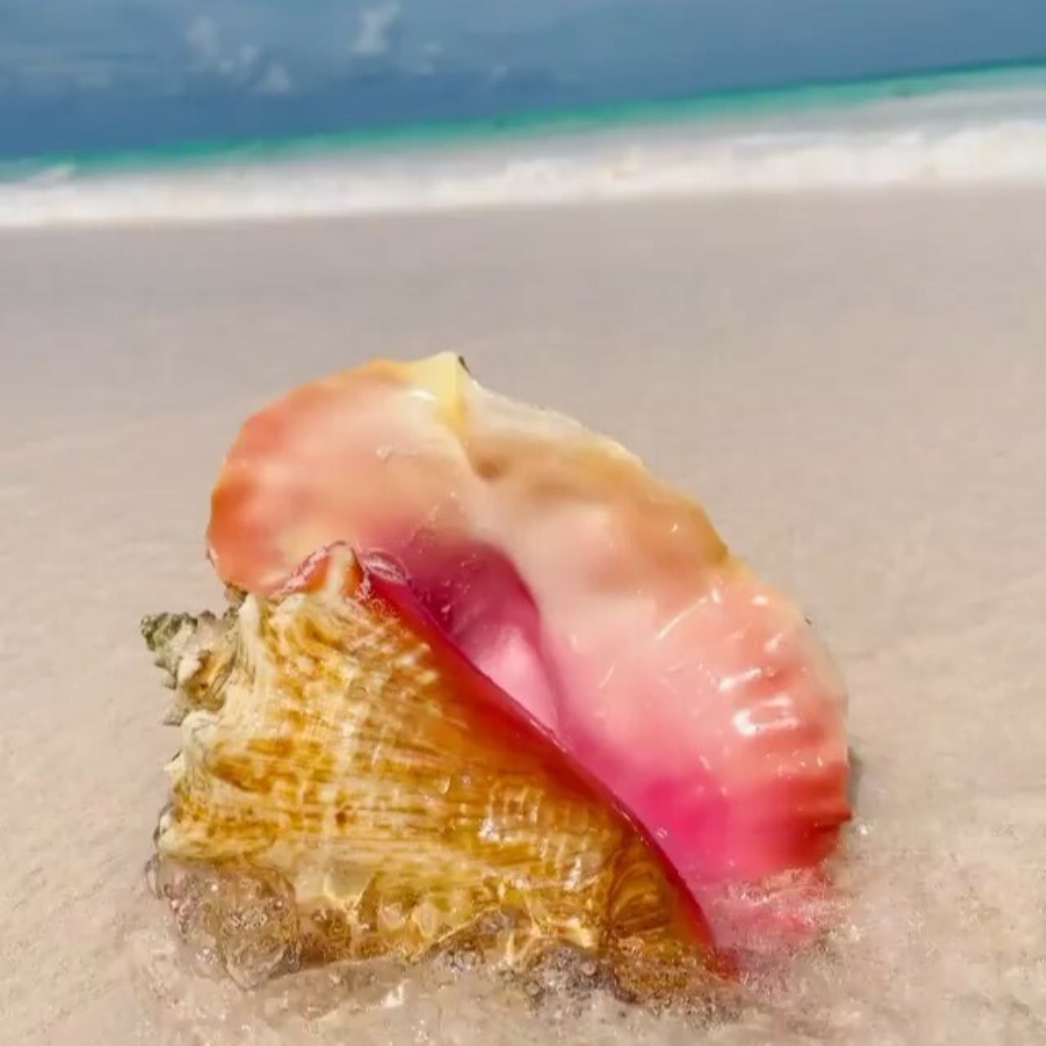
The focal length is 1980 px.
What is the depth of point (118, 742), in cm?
64.3
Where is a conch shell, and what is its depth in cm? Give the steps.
Location: (489, 688)
Edge pixels: (210, 546), (822, 855)
Size in the image = sqrt((822 - 210)**2 + (855 - 546)**2) = 686 px
True size ~ 18.5 cm
Depth = focal length * true size / size in the image = 1980 * 18.5 / 686 = 53.4 cm
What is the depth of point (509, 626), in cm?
57.1
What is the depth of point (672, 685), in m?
0.55
